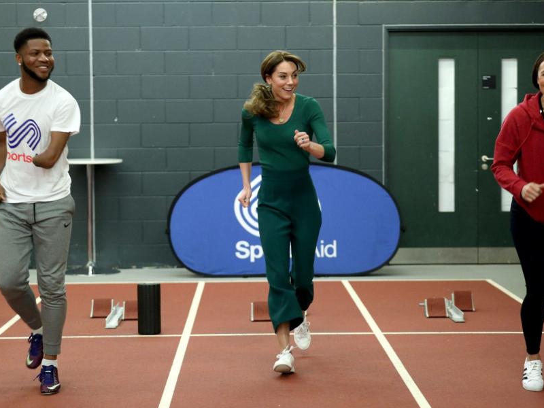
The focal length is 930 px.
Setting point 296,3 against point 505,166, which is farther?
point 296,3

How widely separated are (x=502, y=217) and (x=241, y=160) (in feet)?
16.5

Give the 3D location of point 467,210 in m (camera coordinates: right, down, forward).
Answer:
(2.07, 0.07, 9.87)

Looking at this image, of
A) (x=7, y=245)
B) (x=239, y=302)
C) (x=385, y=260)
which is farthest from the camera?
(x=385, y=260)

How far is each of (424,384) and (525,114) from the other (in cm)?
151

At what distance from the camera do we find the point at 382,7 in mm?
9678

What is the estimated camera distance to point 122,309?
6955 mm

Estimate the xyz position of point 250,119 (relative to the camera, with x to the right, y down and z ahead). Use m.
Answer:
(-0.12, -0.48, 5.33)

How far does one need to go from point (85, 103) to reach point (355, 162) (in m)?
2.86

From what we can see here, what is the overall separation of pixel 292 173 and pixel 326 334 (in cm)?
158

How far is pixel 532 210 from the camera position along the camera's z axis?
4.67 m

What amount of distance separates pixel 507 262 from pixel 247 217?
288 cm

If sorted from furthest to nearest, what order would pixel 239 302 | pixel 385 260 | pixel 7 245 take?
pixel 385 260, pixel 239 302, pixel 7 245

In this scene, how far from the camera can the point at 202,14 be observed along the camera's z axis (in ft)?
31.7

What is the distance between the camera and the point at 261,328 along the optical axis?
260 inches

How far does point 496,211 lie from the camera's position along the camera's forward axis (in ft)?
32.4

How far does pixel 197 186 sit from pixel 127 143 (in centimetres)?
101

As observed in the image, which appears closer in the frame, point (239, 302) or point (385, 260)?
point (239, 302)

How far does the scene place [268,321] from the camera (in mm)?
6852

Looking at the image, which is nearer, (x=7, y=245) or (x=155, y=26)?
(x=7, y=245)

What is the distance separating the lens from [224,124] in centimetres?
974

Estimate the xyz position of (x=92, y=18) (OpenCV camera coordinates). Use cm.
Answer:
(-184, -191, 961)

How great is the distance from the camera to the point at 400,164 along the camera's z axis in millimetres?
9856
